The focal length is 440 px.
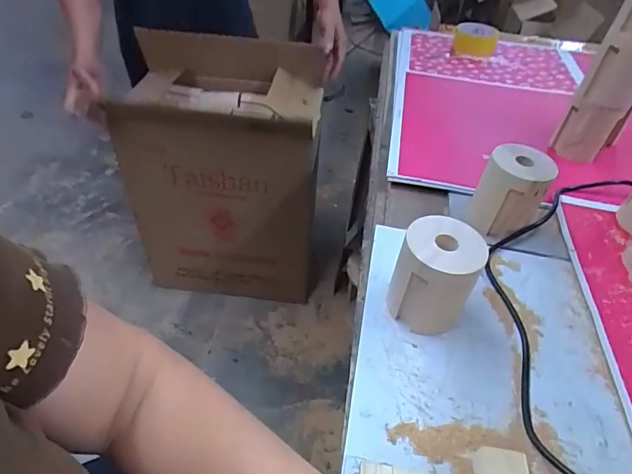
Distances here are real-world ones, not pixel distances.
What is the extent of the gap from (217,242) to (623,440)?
38.99 inches

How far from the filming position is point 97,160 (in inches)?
71.15

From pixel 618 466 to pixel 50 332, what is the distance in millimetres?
460

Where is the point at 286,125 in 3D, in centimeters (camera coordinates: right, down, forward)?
(-6.1, -22.8, 89.6)

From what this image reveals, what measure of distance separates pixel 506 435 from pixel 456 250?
170mm

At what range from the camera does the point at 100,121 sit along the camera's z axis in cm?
90.7

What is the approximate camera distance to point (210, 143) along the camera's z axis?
0.978 m

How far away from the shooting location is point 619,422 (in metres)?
0.417

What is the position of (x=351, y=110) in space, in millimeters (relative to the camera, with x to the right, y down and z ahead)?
(193, -678, 2354)

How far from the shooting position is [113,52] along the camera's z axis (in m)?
1.306

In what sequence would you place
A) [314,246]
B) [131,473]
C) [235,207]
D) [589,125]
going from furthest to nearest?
1. [314,246]
2. [235,207]
3. [589,125]
4. [131,473]

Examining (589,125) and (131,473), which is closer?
(131,473)

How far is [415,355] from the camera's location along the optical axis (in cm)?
44.5

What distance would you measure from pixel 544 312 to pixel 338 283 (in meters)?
0.923

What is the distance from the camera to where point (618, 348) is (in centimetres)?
47.7

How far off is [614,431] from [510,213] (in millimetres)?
268

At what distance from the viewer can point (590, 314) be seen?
1.679ft

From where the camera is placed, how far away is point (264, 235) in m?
1.203

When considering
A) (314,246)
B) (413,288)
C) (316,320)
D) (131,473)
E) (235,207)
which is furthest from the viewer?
(314,246)

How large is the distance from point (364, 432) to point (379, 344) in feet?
0.292

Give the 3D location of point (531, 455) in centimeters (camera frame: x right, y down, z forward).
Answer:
(18.6, 18.9, 37.9)

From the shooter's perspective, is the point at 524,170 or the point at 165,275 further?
the point at 165,275

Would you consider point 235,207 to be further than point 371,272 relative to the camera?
Yes
